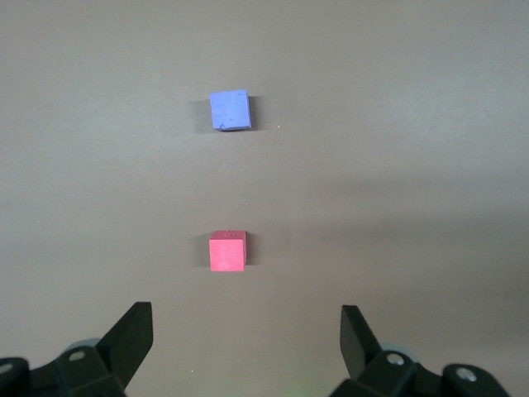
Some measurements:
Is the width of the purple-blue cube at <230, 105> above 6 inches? nope
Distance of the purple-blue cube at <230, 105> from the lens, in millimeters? 525
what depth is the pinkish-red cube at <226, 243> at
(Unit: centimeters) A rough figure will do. 56
